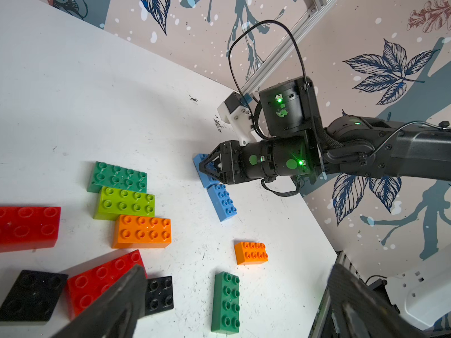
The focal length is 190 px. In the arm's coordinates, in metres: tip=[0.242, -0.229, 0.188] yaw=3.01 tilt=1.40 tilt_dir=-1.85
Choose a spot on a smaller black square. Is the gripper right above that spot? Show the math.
Smaller black square: pixel (159, 295)
Where the gripper would land: (112, 337)
Gap right in the image ≈ 0.026 m
Gap up in the image ≈ 0.034 m
Image right, in the arm's axes = (cos(yaw), sin(yaw)) = (cos(3.01), sin(3.01)) = (-0.991, 0.131)
Image up, in the arm's axes = (-sin(yaw), cos(yaw)) = (-0.131, -0.991)
Move = gap right × image right + gap up × image up = 0.026 × (-0.991, 0.131) + 0.034 × (-0.131, -0.991) = (-0.030, -0.030) m
Goal = tip + move = (0.242, -0.229) + (-0.030, -0.030) = (0.212, -0.259) m
Length of the move = √((-0.030)² + (-0.030)²) = 0.042 m
Lined up (within 0.02 m)? 0.042 ≥ 0.02, so no
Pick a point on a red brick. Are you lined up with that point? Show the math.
Red brick: pixel (104, 278)
Where the gripper would land: (112, 337)
Gap right in the image ≈ -0.032 m
Gap up in the image ≈ 0.034 m
Image right, in the arm's axes = (cos(yaw), sin(yaw)) = (cos(3.01), sin(3.01)) = (-0.991, 0.131)
Image up, in the arm's axes = (-sin(yaw), cos(yaw)) = (-0.131, -0.991)
Move = gap right × image right + gap up × image up = -0.032 × (-0.991, 0.131) + 0.034 × (-0.131, -0.991) = (0.027, -0.038) m
Goal = tip + move = (0.242, -0.229) + (0.027, -0.038) = (0.269, -0.267) m
Length of the move = √(0.027² + (-0.038)²) = 0.047 m
Lined up (within 0.02 m)? 0.047 ≥ 0.02, so no
